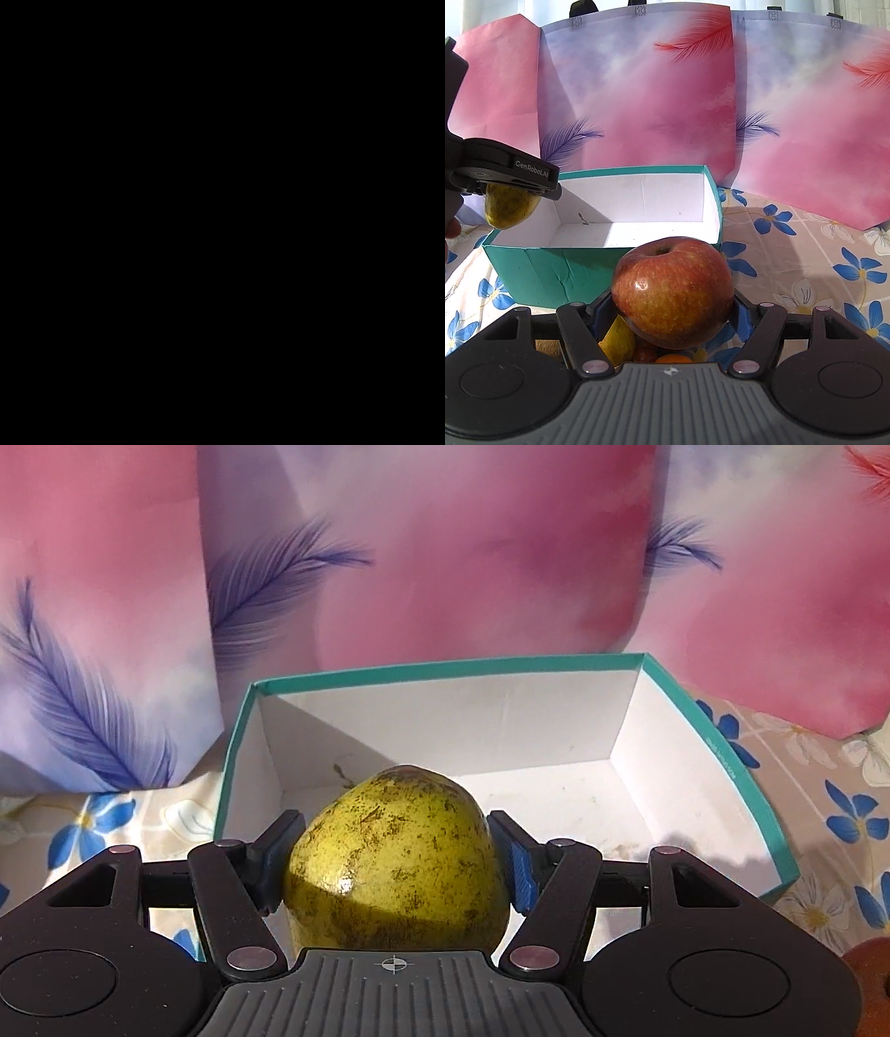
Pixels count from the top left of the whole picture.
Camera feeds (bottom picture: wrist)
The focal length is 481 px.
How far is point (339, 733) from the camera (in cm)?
34.3
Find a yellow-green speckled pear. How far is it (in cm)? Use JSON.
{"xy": [397, 858], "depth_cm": 9.8}
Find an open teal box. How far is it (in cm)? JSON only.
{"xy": [769, 826], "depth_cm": 19.4}
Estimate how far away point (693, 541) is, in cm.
39.1
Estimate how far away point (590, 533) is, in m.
0.385
